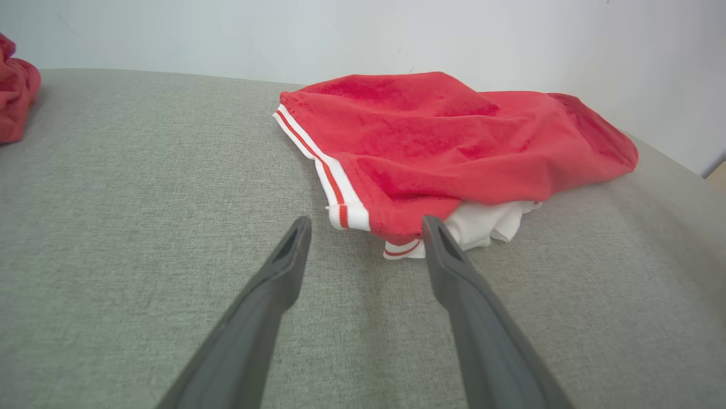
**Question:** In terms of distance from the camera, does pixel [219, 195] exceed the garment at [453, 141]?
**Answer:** Nope.

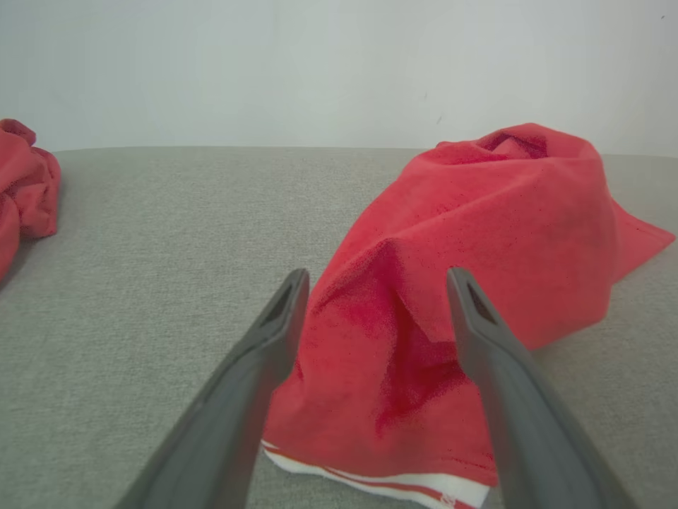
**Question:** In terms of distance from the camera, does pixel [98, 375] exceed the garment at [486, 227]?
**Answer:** Yep.

